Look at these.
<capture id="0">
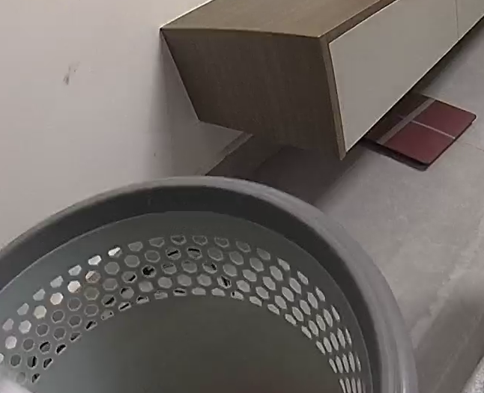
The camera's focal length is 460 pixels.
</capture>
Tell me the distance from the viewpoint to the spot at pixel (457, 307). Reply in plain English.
About 666 mm.
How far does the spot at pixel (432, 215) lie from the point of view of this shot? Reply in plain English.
The depth is 819 mm.
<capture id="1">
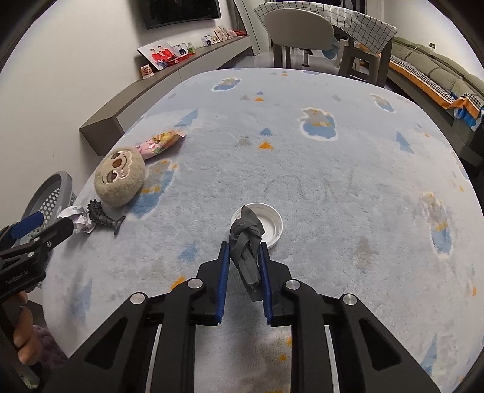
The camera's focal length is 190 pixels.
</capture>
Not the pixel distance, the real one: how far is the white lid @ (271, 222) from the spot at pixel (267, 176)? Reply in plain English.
Looks like 55 mm.
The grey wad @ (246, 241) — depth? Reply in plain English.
Maybe 112 mm.
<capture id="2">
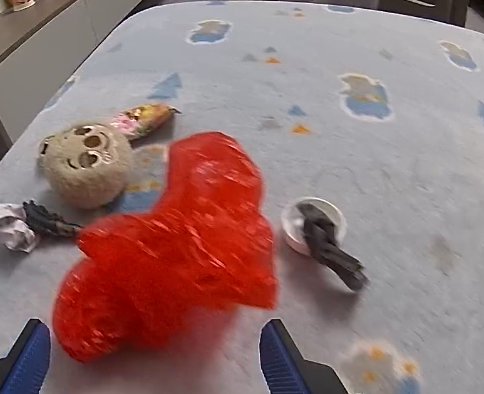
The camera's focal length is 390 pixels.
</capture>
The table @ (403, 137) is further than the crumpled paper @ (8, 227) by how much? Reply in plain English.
My estimate is 97 mm.
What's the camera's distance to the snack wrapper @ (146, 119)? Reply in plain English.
Roughly 326 mm.
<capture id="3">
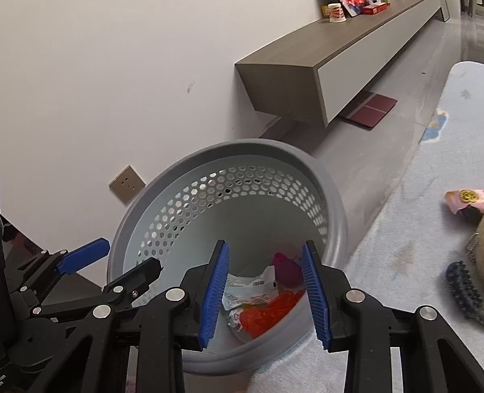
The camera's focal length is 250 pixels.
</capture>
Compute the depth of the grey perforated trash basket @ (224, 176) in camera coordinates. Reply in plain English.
Looks like 343 mm.
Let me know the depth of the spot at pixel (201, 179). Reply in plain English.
Maybe 342 mm.
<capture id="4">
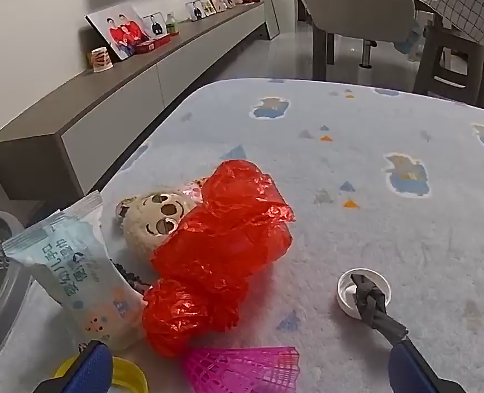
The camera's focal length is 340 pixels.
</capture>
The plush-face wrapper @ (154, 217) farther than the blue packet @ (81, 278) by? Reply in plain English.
Something like 78 mm.
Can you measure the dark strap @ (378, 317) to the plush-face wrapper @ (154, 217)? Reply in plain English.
Around 180 mm, point to point.
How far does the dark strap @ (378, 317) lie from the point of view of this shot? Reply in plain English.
199 mm.
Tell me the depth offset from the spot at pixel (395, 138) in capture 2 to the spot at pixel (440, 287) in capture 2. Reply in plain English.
My estimate is -103 mm.
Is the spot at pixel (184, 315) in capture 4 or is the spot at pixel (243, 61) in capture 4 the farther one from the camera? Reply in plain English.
Probably the spot at pixel (243, 61) in capture 4.
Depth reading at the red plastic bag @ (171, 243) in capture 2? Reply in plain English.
That's 165 mm.
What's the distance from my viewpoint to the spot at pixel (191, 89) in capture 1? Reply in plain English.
I'd say 356 mm.
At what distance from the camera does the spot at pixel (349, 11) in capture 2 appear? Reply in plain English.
The camera is 547 mm from the spot at pixel (349, 11) in capture 2.
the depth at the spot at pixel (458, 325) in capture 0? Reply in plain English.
Looks like 641 mm.
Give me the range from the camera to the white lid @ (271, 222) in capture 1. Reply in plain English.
Its depth is about 151 mm.
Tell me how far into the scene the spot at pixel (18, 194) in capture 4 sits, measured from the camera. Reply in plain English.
Roughly 853 mm.
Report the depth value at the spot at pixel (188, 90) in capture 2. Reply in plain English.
The spot at pixel (188, 90) in capture 2 sits about 382 mm away.
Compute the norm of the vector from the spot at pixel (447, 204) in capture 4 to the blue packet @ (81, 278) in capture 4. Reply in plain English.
Just about 341 mm.
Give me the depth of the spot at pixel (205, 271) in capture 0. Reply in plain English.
Close to 291 mm.
